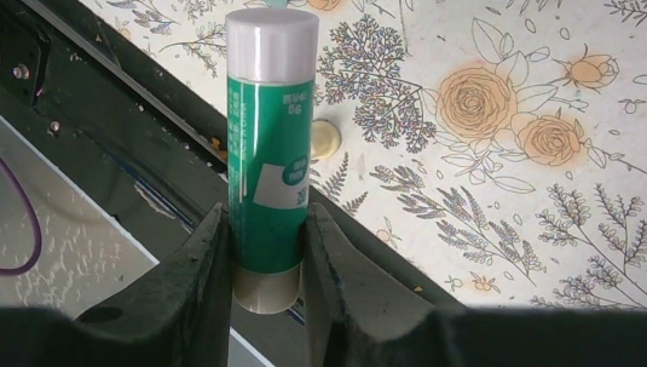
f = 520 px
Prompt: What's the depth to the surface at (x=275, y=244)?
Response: 124 mm

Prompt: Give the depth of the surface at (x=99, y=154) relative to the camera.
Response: 430 mm

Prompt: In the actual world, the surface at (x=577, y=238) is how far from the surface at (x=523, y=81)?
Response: 89 mm

